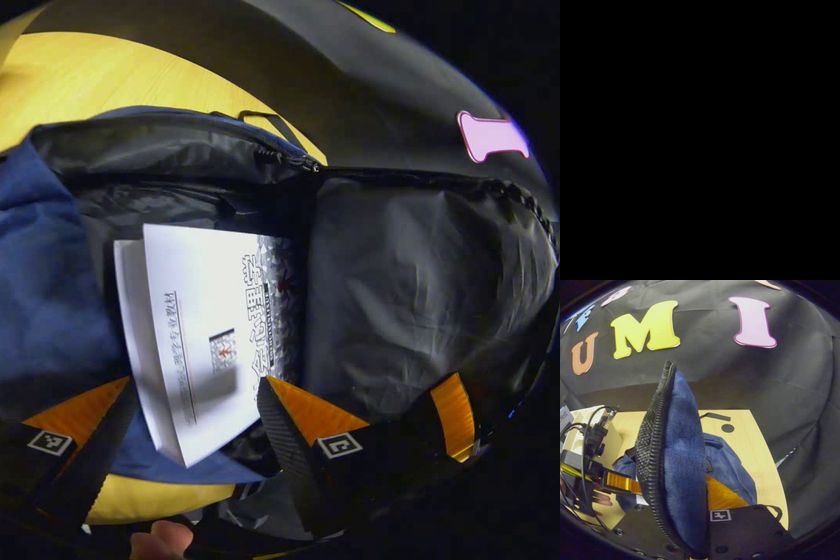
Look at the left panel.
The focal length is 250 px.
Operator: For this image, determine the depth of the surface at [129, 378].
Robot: ~4.4 inches
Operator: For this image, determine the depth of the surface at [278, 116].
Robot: ~14.2 inches
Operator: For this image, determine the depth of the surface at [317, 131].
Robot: ~14.7 inches
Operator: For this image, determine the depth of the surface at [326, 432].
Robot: ~3.4 inches
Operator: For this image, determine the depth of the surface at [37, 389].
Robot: ~3.1 inches
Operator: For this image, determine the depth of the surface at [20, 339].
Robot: ~3.0 inches
